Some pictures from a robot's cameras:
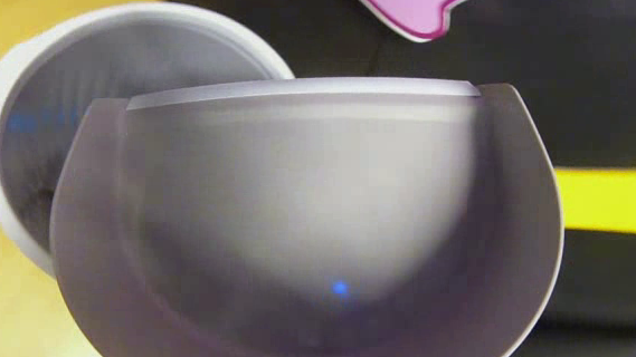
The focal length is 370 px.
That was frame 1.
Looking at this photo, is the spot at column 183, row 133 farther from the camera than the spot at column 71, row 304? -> yes
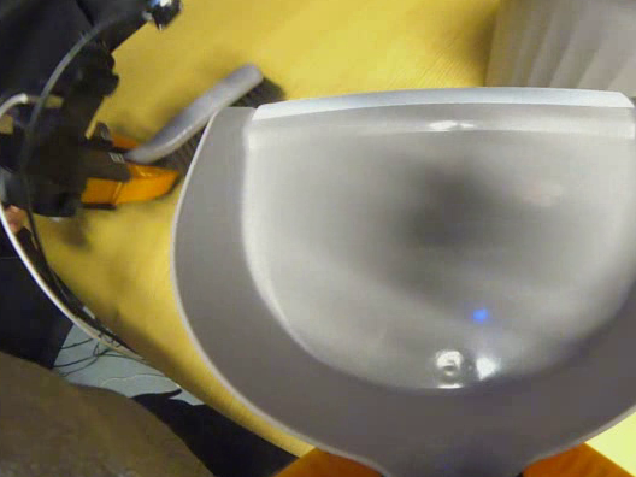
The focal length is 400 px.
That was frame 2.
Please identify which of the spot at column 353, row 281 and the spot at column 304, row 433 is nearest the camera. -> spot at column 304, row 433
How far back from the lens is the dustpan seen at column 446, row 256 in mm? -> 143
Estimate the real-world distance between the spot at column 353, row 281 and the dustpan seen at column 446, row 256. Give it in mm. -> 38
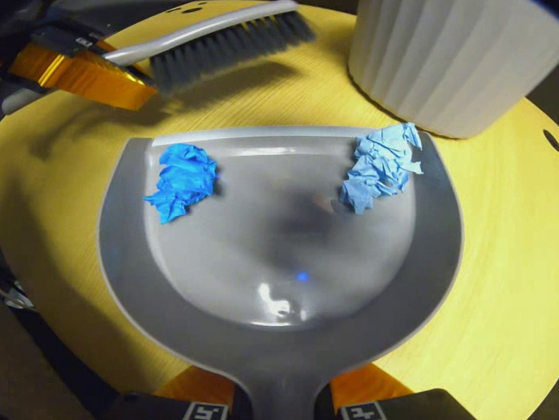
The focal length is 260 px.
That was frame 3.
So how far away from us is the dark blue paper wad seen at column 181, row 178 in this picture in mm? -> 156
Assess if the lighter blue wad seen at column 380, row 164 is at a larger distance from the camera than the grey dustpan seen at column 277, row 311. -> yes
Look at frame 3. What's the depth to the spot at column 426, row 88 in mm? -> 155
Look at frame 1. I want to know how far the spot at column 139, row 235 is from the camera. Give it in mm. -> 143
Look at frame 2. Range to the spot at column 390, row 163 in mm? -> 159
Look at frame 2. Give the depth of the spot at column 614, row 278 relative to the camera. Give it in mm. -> 114
